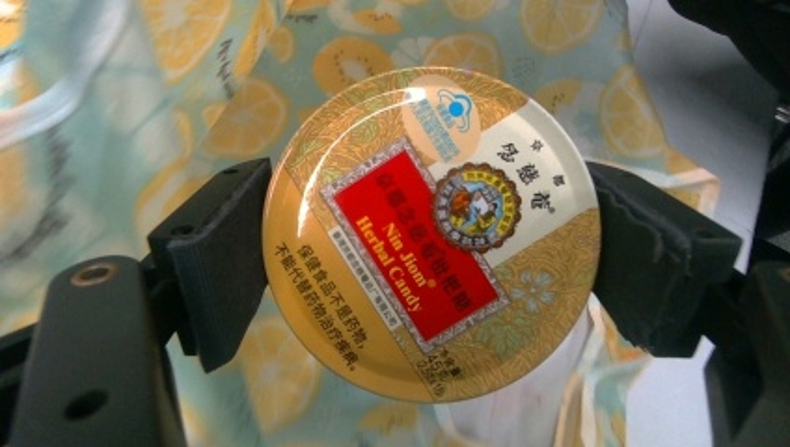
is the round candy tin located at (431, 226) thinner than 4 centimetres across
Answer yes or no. No.
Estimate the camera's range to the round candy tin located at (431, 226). 3.0 inches.
